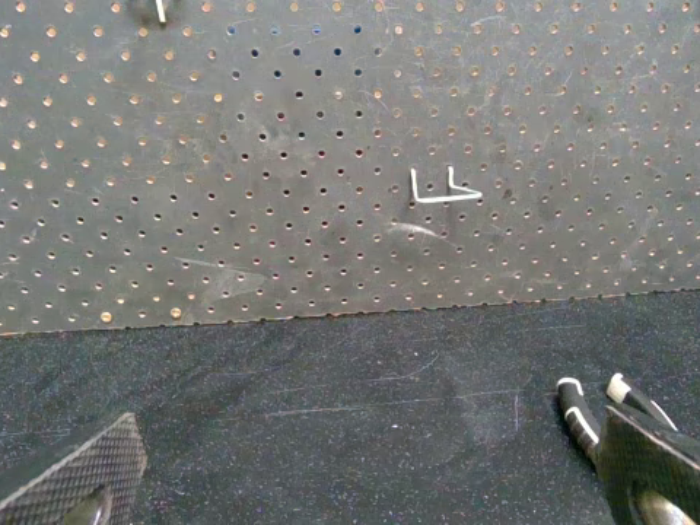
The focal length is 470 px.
Input: Can you tell how far pixel [597, 435] is from the camera?
Output: about 27.4 centimetres
Input: Is pixel [652, 165] further back in the scene than pixel [31, 126]?
Output: yes
Input: What is the Euclidean distance between pixel [597, 435] and pixel [483, 108]?
Output: about 22.0 centimetres
Input: Of pixel [61, 476] and pixel [483, 108], is the latter farther from the camera?
Output: yes
Input: Measure the straight-line distance from pixel [181, 371] to pixel [61, 476].
Output: about 26.7 centimetres
Input: What depth would a depth sensor at the camera report for pixel [629, 185]?
Output: about 35.9 centimetres
Input: Judging from the image, how far is pixel [629, 185] from pixel [31, 126]?
Output: about 42.3 centimetres
